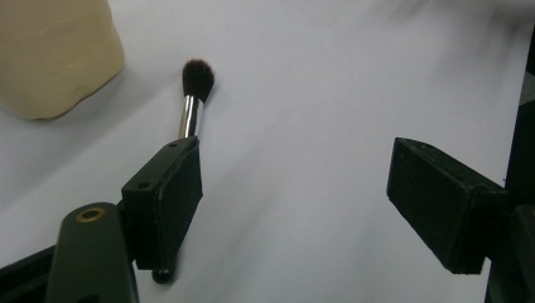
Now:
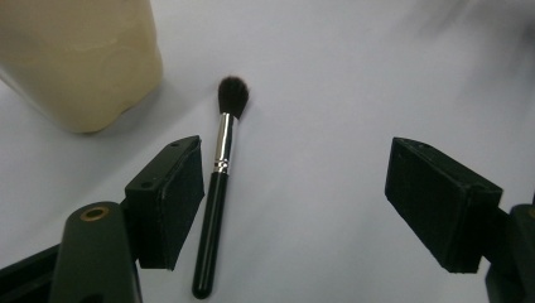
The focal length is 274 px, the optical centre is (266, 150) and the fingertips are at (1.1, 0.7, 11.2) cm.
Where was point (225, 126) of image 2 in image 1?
[189, 109]
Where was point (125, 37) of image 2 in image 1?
[78, 18]
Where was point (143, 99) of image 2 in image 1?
[104, 85]
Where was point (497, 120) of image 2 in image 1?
[470, 101]
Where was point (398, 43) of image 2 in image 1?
[368, 29]
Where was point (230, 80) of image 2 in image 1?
[193, 62]
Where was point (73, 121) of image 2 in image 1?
[25, 108]
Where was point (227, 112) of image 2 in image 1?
[191, 95]
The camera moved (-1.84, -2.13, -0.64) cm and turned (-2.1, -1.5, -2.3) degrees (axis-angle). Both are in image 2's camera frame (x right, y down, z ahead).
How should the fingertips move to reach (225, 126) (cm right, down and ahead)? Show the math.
Match in image 1: (189, 109)
Lens distortion: small
Without the rotation = (189, 109) rotated by (2.1, 1.5, 2.3) degrees = (198, 96)
Shift in y = 96 − 126 = -30 px
Pixels from centre = 96 − 150 = -54 px
Depth = (focal length × move down − pixels from centre × move ahead) / shift = (274 × (-2.13) − (-54) × (-0.64)) / (-30) = (-583.62 − 34.56) / (-30) = -618.18 / (-30) = 20.6 cm
Right of the camera = (x − centre x) × depth / focal length = (225 − 266) × 20.6 / 274 = -3.1 cm
Down from the camera = (y − centre y) × depth / focal length = (126 − 150) × 20.6 / 274 = -1.8 cm
From the fingertips = (right, down, depth) − fingertips = (-3.1, -1.8, 20.6) − (1.1, 0.7, 11.2) = (-4.2, -2.5, 9.4) cm
Is that point where the fingertips would close? no
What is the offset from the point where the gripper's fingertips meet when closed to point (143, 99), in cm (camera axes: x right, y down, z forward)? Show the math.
Match in image 1: (104, 85)
Lens distortion: small
Without the rotation = (104, 85) rotated by (2.1, 1.5, 2.3) degrees = (115, 69)
Shift in y = 69 − 99 = -30 px
Pixels from centre = 69 − 150 = -81 px
Depth = (focal length × move down − pixels from centre × move ahead) / shift = (274 × (-2.13) − (-81) × (-0.64)) / (-30) = (-583.62 − 51.84) / (-30) = -635.46 / (-30) = 21.2 cm
Right of the camera = (x − centre x) × depth / focal length = (143 − 266) × 21.2 / 274 = -9.5 cm
Down from the camera = (y − centre y) × depth / focal length = (99 − 150) × 21.2 / 274 = -3.9 cm
From the fingertips = (right, down, depth) − fingertips = (-9.5, -3.9, 21.2) − (1.1, 0.7, 11.2) = (-10.6, -4.6, 10.0) cm
Is that point where the fingertips would close? no
